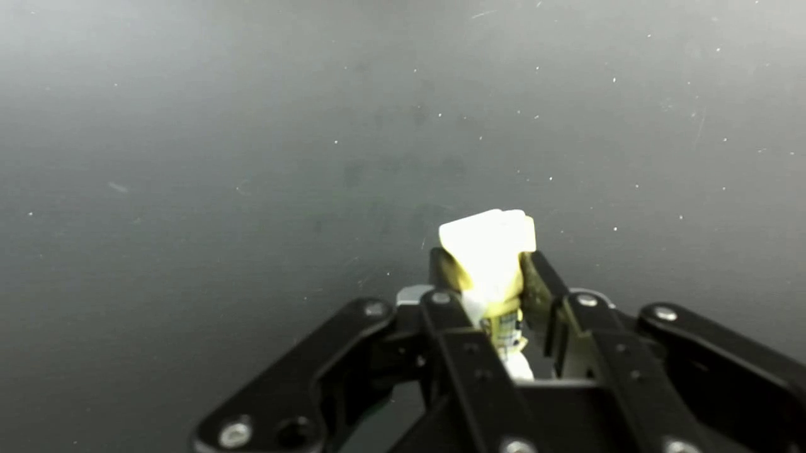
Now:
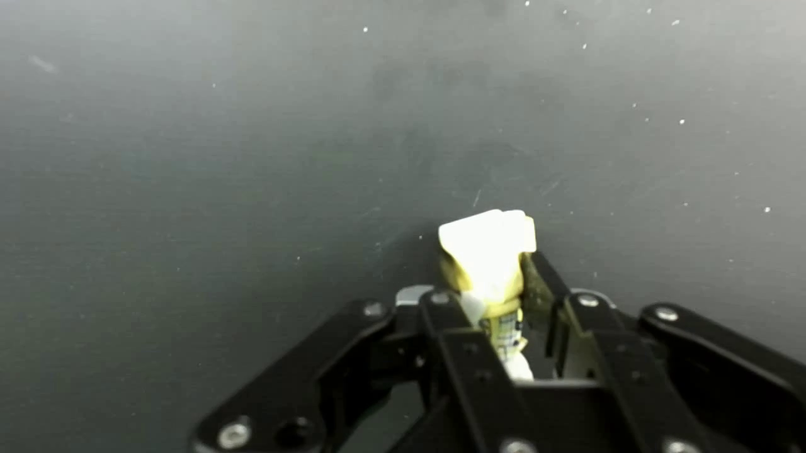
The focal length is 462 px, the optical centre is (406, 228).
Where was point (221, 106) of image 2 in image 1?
[243, 201]
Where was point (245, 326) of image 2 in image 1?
[272, 351]
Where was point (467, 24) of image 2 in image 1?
[403, 131]
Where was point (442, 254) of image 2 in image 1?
on the gripper
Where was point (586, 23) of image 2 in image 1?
[480, 123]
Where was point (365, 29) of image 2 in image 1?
[336, 141]
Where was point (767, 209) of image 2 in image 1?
[616, 228]
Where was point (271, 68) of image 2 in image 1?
[275, 173]
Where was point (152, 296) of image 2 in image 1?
[204, 337]
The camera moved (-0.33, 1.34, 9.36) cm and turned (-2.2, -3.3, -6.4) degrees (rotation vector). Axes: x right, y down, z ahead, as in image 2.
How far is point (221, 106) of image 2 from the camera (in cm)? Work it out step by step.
Match in image 1: (243, 201)
Lens distortion: small
With the camera's turn undone = (243, 201) rotated by (2.2, 3.3, 6.4) degrees = (277, 168)
Shift in y = 168 - 106 = 62 px
Pixels from centre = 168 - 228 = -60 px
Depth = (focal length · move down - pixels from centre · move ahead) / shift = (462 · 1.34 - (-60) · 9.36) / 62 = (619.08 - (-561.6)) / 62 = 1180.68 / 62 = 19.0 cm
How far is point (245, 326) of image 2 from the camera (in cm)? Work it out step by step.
Match in image 1: (272, 351)
Lens distortion: small
With the camera's turn undone = (272, 351) rotated by (2.2, 3.3, 6.4) degrees = (290, 317)
Shift in x = 290 - 245 = 45 px
Pixels from centre = 290 - 406 = -116 px
Depth = (focal length · move right - pixels from centre · move ahead) / shift = (462 · (-0.33) - (-116) · 9.36) / 45 = (-152.46 - (-1085.76)) / 45 = 933.3 / 45 = 20.7 cm
